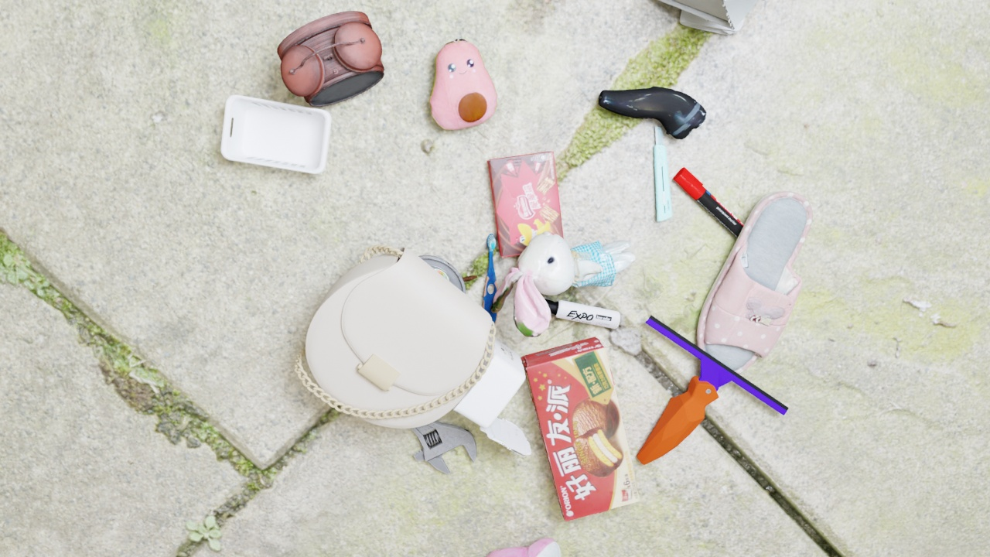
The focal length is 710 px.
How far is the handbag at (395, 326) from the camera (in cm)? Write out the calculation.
Edges: (441, 275), (335, 409)
True size across the view: about 21.8 cm
Size in pixels = sqrt((441 - 335)^2 + (409 - 275)^2) = 171 px
Depth = focal length * true size / size in pixels = 710 * 21.8 / 171 = 90.5 cm
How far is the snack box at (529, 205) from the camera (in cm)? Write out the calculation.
Edges: (505, 157), (517, 256)
True size across the view: about 13.5 cm
Size in pixels = sqrt((517 - 505)^2 + (256 - 157)^2) = 100 px
Depth = focal length * true size / size in pixels = 710 * 13.5 / 100 = 95.8 cm
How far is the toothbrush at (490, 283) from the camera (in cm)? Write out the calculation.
Edges: (494, 234), (492, 320)
True size across the view: about 11.9 cm
Size in pixels = sqrt((494 - 492)^2 + (320 - 234)^2) = 86 px
Depth = focal length * true size / size in pixels = 710 * 11.9 / 86 = 98.2 cm
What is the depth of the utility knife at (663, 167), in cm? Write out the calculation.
Edges: (659, 125), (664, 221)
True size across the view: about 13.0 cm
Size in pixels = sqrt((664 - 659)^2 + (221 - 125)^2) = 96 px
Depth = focal length * true size / size in pixels = 710 * 13.0 / 96 = 96.1 cm
